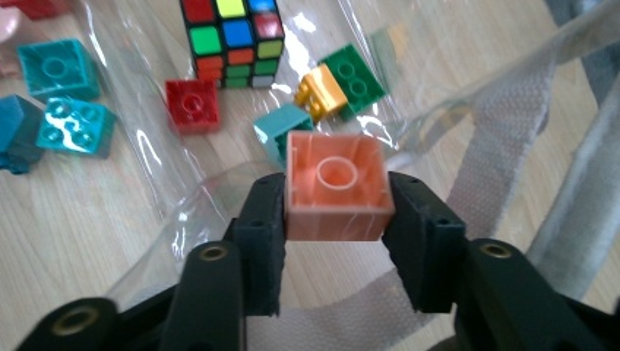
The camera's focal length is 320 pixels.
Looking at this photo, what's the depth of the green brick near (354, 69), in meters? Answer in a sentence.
The range from the camera to the green brick near (354, 69) is 0.235 meters.
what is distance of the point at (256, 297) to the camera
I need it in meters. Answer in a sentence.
Measured from the camera, the point at (256, 297) is 0.073 meters away.
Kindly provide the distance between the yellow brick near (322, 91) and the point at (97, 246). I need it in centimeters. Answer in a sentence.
The yellow brick near (322, 91) and the point at (97, 246) sit about 17.8 centimeters from each other.
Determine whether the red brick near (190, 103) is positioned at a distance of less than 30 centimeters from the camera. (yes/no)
Yes
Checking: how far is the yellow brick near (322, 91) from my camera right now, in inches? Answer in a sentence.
The yellow brick near (322, 91) appears at a camera distance of 8.6 inches.
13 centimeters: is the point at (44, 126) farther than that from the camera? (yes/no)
Yes
